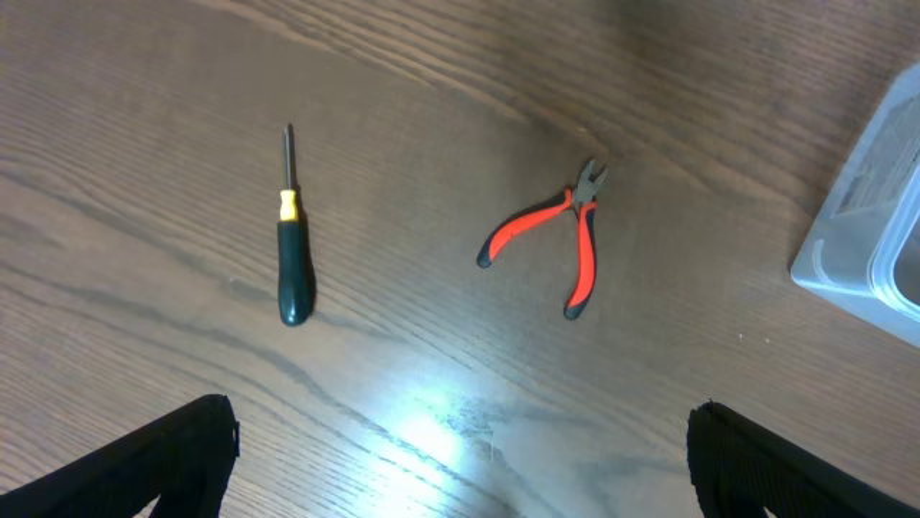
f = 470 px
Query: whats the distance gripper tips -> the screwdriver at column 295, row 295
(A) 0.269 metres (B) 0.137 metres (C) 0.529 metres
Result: (A) 0.269 metres
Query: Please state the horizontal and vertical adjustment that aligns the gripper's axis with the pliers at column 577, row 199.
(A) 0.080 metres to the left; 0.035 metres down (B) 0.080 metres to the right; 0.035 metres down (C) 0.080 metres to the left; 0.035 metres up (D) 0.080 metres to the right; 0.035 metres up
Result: (B) 0.080 metres to the right; 0.035 metres down
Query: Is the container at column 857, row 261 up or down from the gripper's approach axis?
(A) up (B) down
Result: (B) down
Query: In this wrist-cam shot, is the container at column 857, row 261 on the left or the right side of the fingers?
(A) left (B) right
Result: (B) right
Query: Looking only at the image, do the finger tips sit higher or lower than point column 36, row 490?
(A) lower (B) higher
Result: (B) higher
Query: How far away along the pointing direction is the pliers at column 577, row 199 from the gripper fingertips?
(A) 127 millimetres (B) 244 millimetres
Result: (B) 244 millimetres
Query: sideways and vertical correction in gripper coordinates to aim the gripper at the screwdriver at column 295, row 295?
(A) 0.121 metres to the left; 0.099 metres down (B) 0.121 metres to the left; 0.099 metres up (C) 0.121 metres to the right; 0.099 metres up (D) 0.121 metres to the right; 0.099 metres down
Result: (A) 0.121 metres to the left; 0.099 metres down
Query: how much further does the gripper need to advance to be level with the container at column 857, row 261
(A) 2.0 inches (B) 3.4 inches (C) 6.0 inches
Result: (C) 6.0 inches
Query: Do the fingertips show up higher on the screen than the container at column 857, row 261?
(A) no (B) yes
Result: (A) no
